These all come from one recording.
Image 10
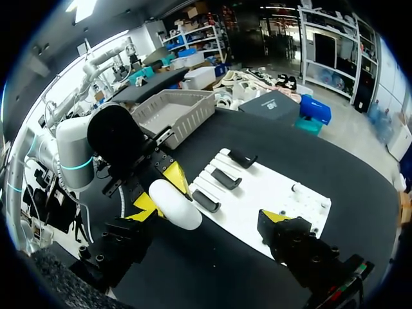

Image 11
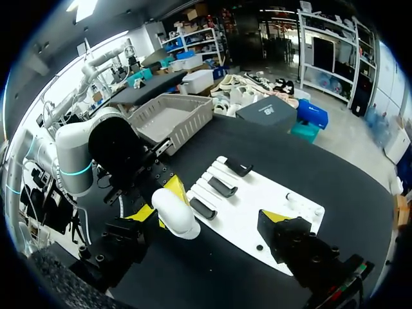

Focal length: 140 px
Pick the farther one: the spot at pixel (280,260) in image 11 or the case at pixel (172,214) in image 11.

case at pixel (172,214) in image 11

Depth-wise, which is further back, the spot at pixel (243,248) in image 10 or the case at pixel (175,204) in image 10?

spot at pixel (243,248) in image 10

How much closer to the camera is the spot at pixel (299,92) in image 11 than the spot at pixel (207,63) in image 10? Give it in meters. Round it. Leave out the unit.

1.04

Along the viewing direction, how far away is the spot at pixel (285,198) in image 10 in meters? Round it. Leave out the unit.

0.23

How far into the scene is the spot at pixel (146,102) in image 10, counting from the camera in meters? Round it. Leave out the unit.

0.56

